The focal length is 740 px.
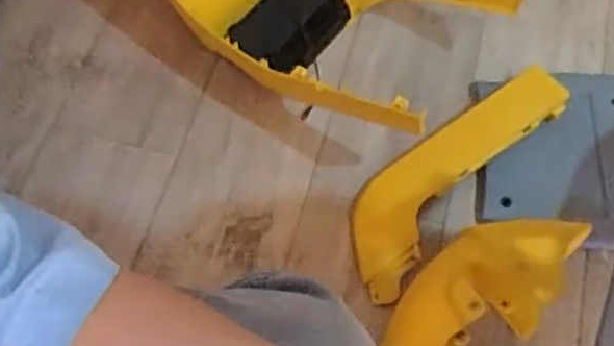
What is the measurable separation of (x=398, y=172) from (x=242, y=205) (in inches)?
8.82

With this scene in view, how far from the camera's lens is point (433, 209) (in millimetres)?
1035

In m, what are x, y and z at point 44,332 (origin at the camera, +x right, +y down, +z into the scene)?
(-0.124, 0.076, 0.354)

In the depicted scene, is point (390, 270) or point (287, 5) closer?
point (390, 270)

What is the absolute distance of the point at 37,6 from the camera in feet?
3.785

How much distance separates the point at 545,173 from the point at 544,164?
0.050ft

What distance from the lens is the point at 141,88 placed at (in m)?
1.096

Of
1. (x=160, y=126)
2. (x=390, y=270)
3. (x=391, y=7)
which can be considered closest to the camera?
(x=390, y=270)

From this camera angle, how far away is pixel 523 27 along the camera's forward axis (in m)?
1.144

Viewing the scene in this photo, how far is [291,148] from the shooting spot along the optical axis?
1096 millimetres

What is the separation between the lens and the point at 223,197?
41.85 inches

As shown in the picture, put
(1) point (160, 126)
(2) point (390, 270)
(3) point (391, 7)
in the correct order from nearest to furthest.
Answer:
(2) point (390, 270) → (1) point (160, 126) → (3) point (391, 7)

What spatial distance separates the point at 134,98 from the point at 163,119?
5.6 cm

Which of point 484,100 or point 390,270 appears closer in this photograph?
point 390,270

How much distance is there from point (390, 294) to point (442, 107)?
319mm

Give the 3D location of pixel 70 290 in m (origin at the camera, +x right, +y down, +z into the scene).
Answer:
(-0.116, 0.057, 0.364)

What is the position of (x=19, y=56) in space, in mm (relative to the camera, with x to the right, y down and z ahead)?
(-438, -177, 1132)

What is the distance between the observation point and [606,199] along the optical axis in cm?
104.2

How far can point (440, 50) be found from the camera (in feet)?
3.858

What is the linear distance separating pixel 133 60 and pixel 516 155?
57.8 cm

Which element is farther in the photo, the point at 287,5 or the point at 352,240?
the point at 287,5

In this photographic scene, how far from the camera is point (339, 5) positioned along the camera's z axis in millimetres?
1175

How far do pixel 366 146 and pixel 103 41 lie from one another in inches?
16.84
